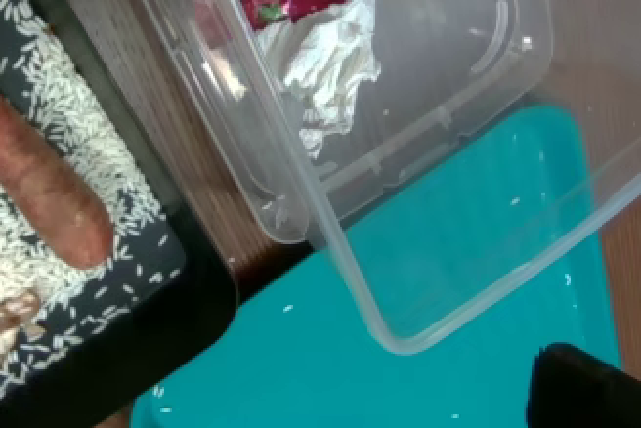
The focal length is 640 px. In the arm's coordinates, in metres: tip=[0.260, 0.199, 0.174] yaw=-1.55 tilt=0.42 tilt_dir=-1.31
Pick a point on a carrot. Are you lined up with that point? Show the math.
Carrot: pixel (51, 192)
Going straight down, the gripper lands at: (46, 78)
Offset right in the image ≈ -0.005 m
Offset up in the image ≈ -0.040 m
Image right, in the arm's axes = (cos(yaw), sin(yaw)) = (cos(-1.55), sin(-1.55)) = (0.021, -1.000)
Image up, in the arm's axes = (-sin(yaw), cos(yaw)) = (1.000, 0.021)
Move = offset right × image right + offset up × image up = -0.005 × (0.021, -1.000) + (-0.040) × (1.000, 0.021) = (-0.040, 0.004) m
New position = tip + move = (0.260, 0.199) + (-0.040, 0.004) = (0.220, 0.203) m
Distance to move = √((-0.040)² + 0.004²) = 0.040 m
Lined up (within 0.02 m)? 0.040 ≥ 0.02, so no
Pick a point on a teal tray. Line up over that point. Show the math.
Teal tray: pixel (298, 411)
Going straight down, the gripper lands at: (46, 78)
Offset right in the image ≈ 0.126 m
Offset up in the image ≈ -0.216 m
Image right, in the arm's axes = (cos(yaw), sin(yaw)) = (cos(-1.55), sin(-1.55)) = (0.021, -1.000)
Image up, in the arm's axes = (-sin(yaw), cos(yaw)) = (1.000, 0.021)
Move = offset right × image right + offset up × image up = 0.126 × (0.021, -1.000) + (-0.216) × (1.000, 0.021) = (-0.213, -0.131) m
New position = tip + move = (0.260, 0.199) + (-0.213, -0.131) = (0.047, 0.068) m
Distance to move = √((-0.213)² + (-0.131)²) = 0.250 m
Lined up before the move (within 0.02 m)? 0.250 ≥ 0.02, so no
